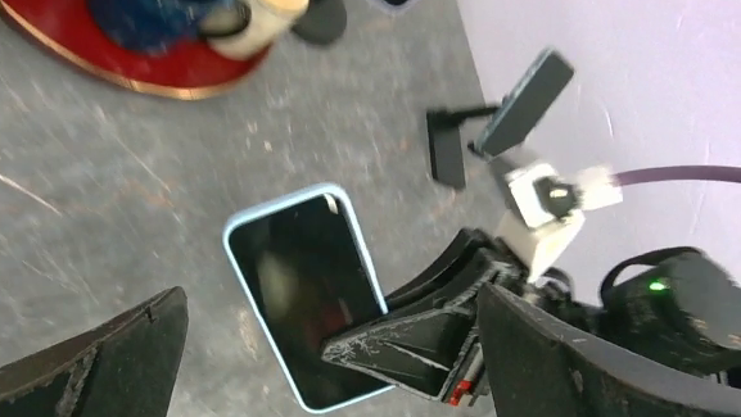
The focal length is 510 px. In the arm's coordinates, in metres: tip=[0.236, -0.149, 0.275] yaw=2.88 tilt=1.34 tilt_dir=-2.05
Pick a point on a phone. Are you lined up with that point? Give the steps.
Phone: pixel (297, 250)
Spot straight below the gripper: (69, 375)
Offset right in the picture ≈ 0.070 m
Offset up in the picture ≈ 0.063 m
Picture right, in the arm's axes = (cos(yaw), sin(yaw)) = (cos(2.88), sin(2.88)) = (-0.966, 0.259)
Picture up, in the arm's axes = (-sin(yaw), cos(yaw)) = (-0.259, -0.966)
Move = offset right × picture right + offset up × picture up = 0.070 × (-0.966, 0.259) + 0.063 × (-0.259, -0.966) = (-0.084, -0.043) m
New position = tip + move = (0.236, -0.149) + (-0.084, -0.043) = (0.152, -0.192) m
Length of the move = √((-0.084)² + (-0.043)²) = 0.094 m
Lined up (within 0.02 m)? 0.094 ≥ 0.02, so no
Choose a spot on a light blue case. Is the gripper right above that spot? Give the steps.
Light blue case: pixel (292, 199)
Spot straight below the gripper: (69, 375)
Offset right in the picture ≈ 0.055 m
Offset up in the picture ≈ 0.086 m
Picture right, in the arm's axes = (cos(yaw), sin(yaw)) = (cos(2.88), sin(2.88)) = (-0.966, 0.259)
Picture up, in the arm's axes = (-sin(yaw), cos(yaw)) = (-0.259, -0.966)
Move = offset right × picture right + offset up × picture up = 0.055 × (-0.966, 0.259) + 0.086 × (-0.259, -0.966) = (-0.075, -0.069) m
New position = tip + move = (0.236, -0.149) + (-0.075, -0.069) = (0.161, -0.218) m
Length of the move = √((-0.075)² + (-0.069)²) = 0.102 m
Lined up (within 0.02 m)? 0.102 ≥ 0.02, so no
